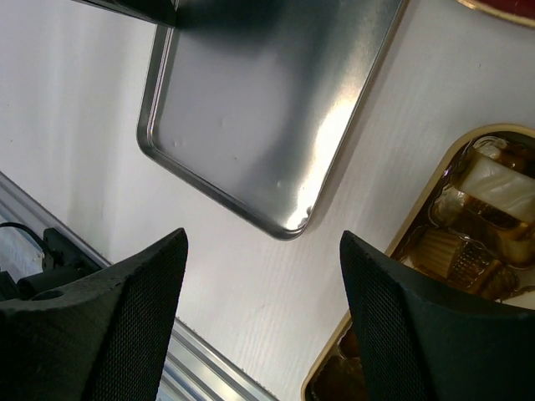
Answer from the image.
Work out how far left or right the red plate @ (515, 14) is from the claw. Report lengths in m. No need to be exact. Return JSON. Positive means right. -> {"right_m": 0.12}
How far past the fingertips, in the pointing direction, is the red plate @ (515, 14)? Report lengths in m. No need to be exact. Return JSON. -> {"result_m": 0.08}
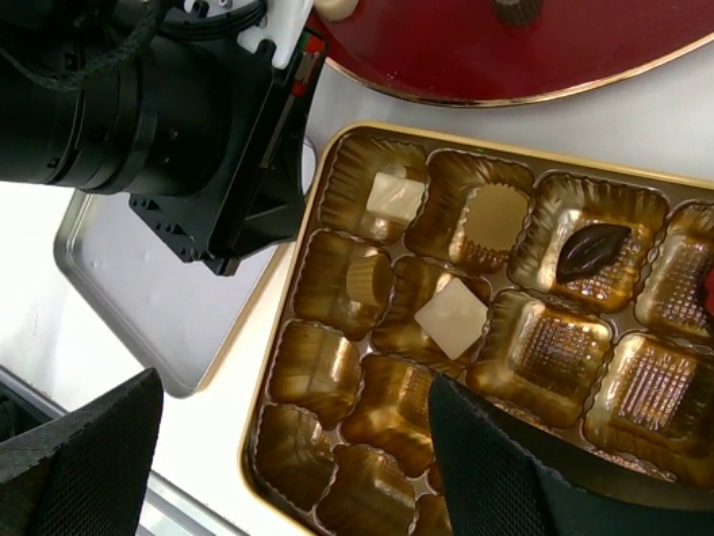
Work out how far left or right the red plate @ (426, 50) is from the claw. Report lengths in m. No need to be exact. Return JSON. Count right as positive. -> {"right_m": 0.06}
How far past the fingertips, in the pointing direction, is the red plate @ (426, 50)? Report lengths in m. No need to be exact. Return JSON. -> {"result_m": 0.19}
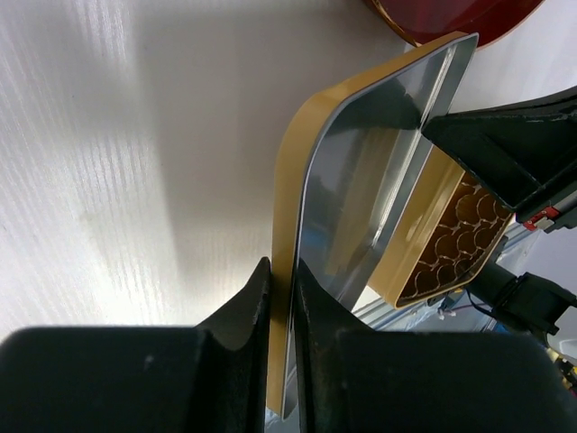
Work out how far left or right the red plate @ (421, 22) is from the claw. Report lengths in m. No need to be exact. Return JSON. Positive means right. -> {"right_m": 0.09}
How far past the fingertips, in the pointing direction, is the red plate @ (421, 22)? Report lengths in m. No need to be exact. Return JSON. -> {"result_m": 0.17}
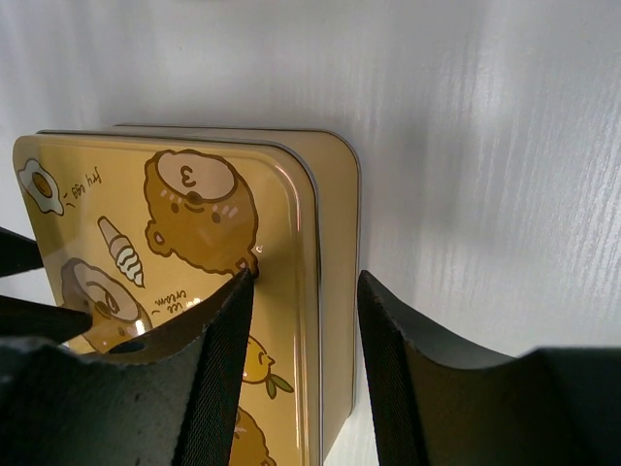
Work out how far left or right the gold tin @ (147, 214) is from the claw. Report lengths in m. No need to be exact. Return JSON. Positive means right. -> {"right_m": -0.07}
How far past the fingertips, in the pointing direction, is the gold tin @ (147, 214)? Report lengths in m. No need to be exact. Return JSON. -> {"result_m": 0.03}
